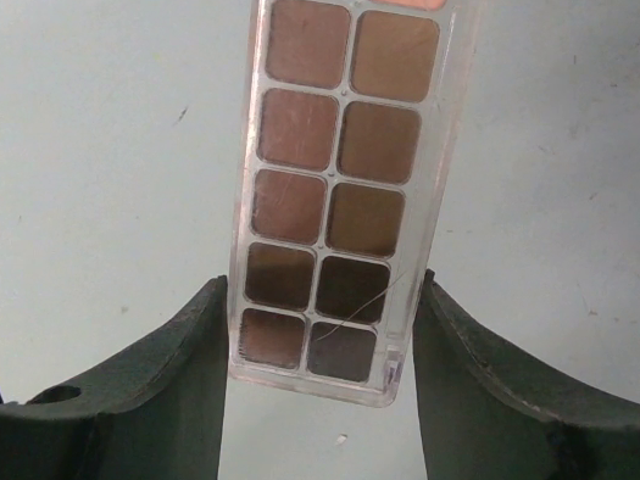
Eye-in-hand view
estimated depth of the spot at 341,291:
14 cm
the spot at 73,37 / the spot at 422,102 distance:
30 cm
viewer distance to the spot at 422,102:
13 cm
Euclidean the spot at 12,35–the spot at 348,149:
31 cm
